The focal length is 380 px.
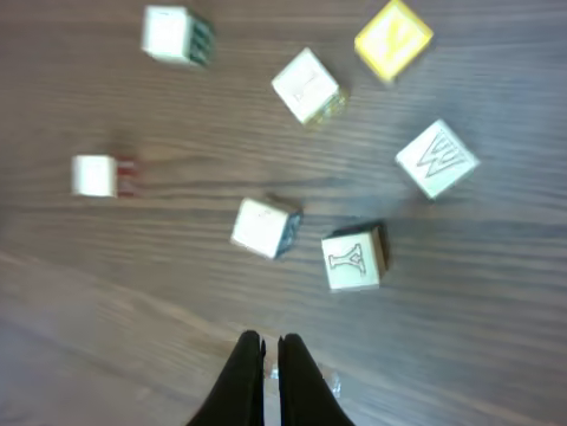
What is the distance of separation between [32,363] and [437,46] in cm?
43.8

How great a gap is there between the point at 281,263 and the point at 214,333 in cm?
8.0

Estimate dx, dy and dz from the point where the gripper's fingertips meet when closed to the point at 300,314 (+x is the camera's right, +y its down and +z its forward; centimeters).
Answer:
(1.3, 3.5, 17.0)

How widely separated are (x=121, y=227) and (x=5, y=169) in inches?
5.78

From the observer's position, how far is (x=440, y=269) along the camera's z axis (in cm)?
23.1

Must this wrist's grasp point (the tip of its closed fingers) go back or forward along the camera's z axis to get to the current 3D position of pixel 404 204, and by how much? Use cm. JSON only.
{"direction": "forward", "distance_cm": 14.0}

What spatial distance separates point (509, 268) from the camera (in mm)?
218

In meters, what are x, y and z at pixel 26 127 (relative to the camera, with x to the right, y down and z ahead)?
(-0.233, -0.078, 0.343)

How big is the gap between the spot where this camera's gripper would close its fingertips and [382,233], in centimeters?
16.1

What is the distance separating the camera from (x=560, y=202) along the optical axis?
0.206m

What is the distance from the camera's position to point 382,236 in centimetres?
24.1

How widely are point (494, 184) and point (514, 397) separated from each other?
0.410 ft

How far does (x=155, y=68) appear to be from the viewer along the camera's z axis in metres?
0.289

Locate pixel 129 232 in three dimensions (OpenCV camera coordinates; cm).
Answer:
(-12.6, 1.6, 31.2)

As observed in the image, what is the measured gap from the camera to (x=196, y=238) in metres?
0.289

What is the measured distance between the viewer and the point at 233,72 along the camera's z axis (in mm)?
267

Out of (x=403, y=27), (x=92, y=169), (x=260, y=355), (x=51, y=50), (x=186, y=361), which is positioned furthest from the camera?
(x=51, y=50)

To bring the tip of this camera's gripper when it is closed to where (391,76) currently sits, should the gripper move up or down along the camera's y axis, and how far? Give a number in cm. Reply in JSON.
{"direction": "up", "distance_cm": 10.7}

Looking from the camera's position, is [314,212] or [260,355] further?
[314,212]

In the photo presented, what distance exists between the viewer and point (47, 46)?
32.5 centimetres

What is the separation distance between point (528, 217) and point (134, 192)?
0.270 m

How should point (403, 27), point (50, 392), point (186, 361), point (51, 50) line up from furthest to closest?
point (50, 392) → point (51, 50) → point (186, 361) → point (403, 27)

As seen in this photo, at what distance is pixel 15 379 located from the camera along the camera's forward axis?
37.9cm

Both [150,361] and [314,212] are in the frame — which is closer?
[314,212]

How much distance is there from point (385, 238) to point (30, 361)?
360mm

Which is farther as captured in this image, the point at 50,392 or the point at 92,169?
the point at 50,392

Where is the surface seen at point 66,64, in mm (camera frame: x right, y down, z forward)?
(-183, -125, 320)
